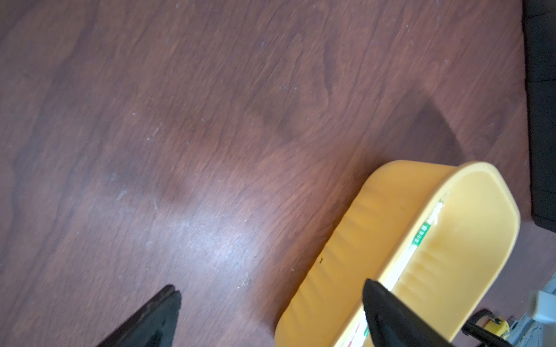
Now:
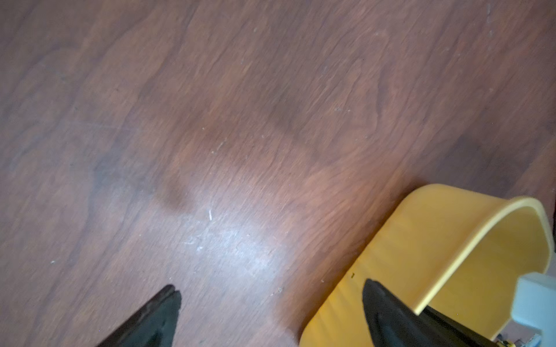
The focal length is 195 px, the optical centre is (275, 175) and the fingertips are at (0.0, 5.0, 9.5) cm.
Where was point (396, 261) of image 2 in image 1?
[362, 243]
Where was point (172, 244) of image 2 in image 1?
[116, 240]
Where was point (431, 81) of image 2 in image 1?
[381, 55]
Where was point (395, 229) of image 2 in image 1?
[361, 210]
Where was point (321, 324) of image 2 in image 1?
[293, 314]
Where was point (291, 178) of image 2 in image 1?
[241, 163]
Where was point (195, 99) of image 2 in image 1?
[120, 82]
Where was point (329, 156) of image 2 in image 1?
[281, 138]
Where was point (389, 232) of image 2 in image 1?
[356, 214]
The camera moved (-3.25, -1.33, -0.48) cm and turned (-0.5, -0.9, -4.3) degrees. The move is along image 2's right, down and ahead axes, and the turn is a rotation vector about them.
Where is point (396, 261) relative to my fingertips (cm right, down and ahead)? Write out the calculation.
In image 1: (362, 243)
Lens distortion: small
Corrected for the turn = (362, 243) rotated by (0.5, 0.9, 4.3) degrees = (360, 248)
Shift in x = 360 − 396 = -36 px
Pixels from centre = 360 − 275 = 85 px
Depth = (focal length × move right − pixels from centre × move ahead) / shift = (195 × (-3.25) − 85 × (-0.48)) / (-36) = (-633.75 − (-40.8)) / (-36) = -592.95 / (-36) = 16.5 cm
Right of the camera ≈ 10.3 cm
Down from the camera ≈ 6.8 cm
From the fingertips = (right, down, depth) − fingertips = (10.3, 6.8, 16.5) − (0.0, 5.0, 9.5) = (10.3, 1.8, 7.0) cm
Between the fingers? no
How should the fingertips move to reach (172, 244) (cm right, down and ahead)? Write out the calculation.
In image 1: (116, 240)
Lens distortion: small
Corrected for the turn = (116, 240) rotated by (0.5, 0.9, 4.3) degrees = (117, 226)
Shift in x = 117 − 172 = -55 px
Pixels from centre = 117 − 275 = -158 px
Depth = (focal length × move right − pixels from centre × move ahead) / shift = (195 × (-3.25) − (-158) × (-0.48)) / (-55) = (-633.75 − 75.84) / (-55) = -709.59 / (-55) = 12.9 cm
Right of the camera ≈ -6.8 cm
Down from the camera ≈ 4.3 cm
From the fingertips = (right, down, depth) − fingertips = (-6.8, 4.3, 12.9) − (0.0, 5.0, 9.5) = (-6.8, -0.7, 3.4) cm
Between the fingers? no
